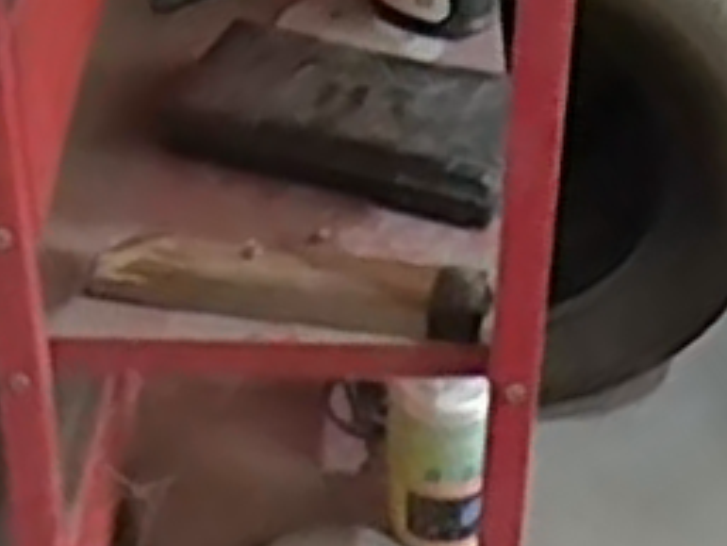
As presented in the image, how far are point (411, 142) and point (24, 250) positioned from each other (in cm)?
25.3

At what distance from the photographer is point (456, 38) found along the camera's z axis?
3.944 ft

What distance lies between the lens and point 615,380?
2.00 meters

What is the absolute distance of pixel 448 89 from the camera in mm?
1089

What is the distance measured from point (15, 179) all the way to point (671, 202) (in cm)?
105.6

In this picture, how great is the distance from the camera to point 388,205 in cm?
105.7

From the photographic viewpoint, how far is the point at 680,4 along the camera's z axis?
1661mm

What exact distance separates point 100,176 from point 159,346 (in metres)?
0.17

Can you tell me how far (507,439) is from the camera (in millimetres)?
987

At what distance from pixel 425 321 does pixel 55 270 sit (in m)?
0.21

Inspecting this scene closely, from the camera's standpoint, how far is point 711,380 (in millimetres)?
1993

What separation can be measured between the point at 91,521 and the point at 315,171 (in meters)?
0.28

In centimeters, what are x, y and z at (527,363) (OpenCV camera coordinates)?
(8.8, 4.8, 94.2)

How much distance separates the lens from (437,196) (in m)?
1.03

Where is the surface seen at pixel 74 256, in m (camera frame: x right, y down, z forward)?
(-0.167, -0.010, 1.001)

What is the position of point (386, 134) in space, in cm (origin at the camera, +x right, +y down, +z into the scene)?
(1.4, -8.4, 104.8)

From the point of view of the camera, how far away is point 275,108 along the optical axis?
3.502 feet

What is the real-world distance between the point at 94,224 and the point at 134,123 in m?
0.12
